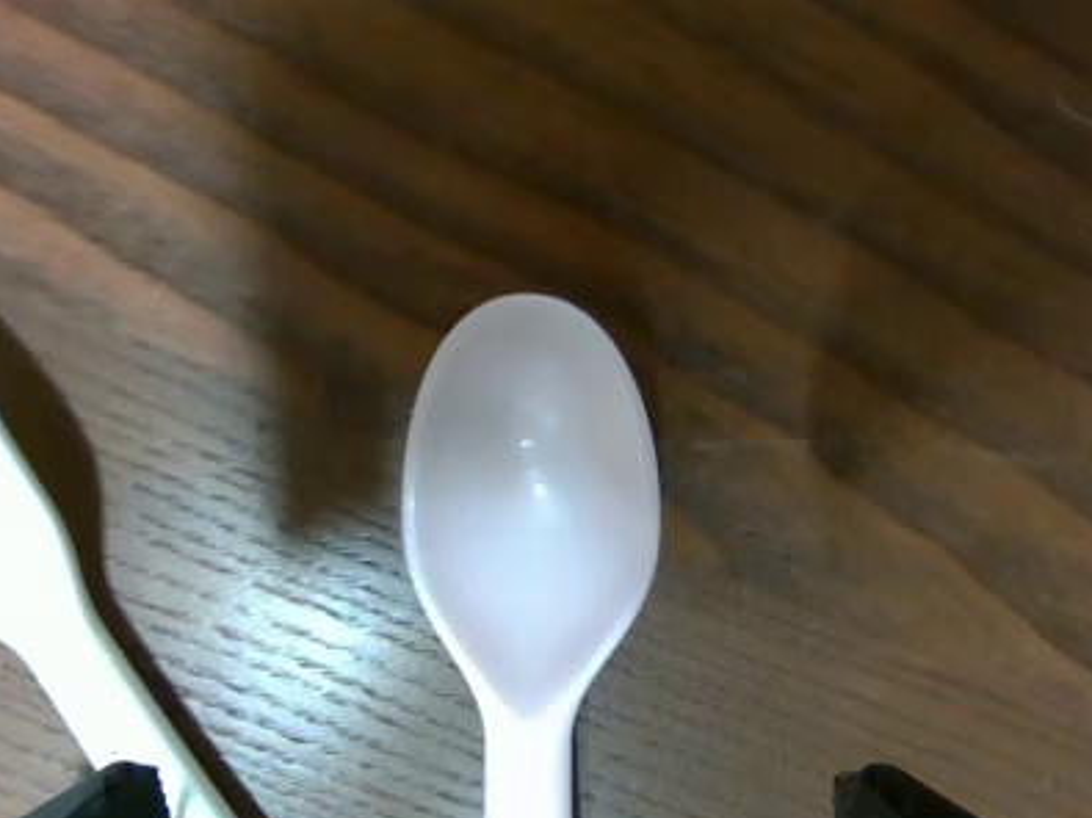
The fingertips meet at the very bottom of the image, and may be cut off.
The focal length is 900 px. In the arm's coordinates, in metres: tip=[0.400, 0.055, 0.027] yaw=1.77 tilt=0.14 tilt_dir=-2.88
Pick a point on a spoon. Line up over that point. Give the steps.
Spoon: pixel (526, 471)
Going straight down, the gripper lands at: (482, 666)
Offset right in the picture ≈ 0.006 m
Offset up in the picture ≈ 0.028 m
Picture right, in the arm's axes = (cos(yaw), sin(yaw)) = (cos(1.77), sin(1.77)) = (-0.198, 0.980)
Picture up, in the arm's axes = (-sin(yaw), cos(yaw)) = (-0.980, -0.198)
Move = offset right · picture right + offset up · picture up = 0.006 · (-0.198, 0.980) + 0.028 · (-0.980, -0.198) = (-0.029, 0.000) m
New position = tip + move = (0.400, 0.055) + (-0.029, 0.000) = (0.371, 0.055) m
Distance to move = √((-0.029)² + 0.000²) = 0.029 m
Lined up to begin with (within 0.02 m)? 0.029 ≥ 0.02, so no
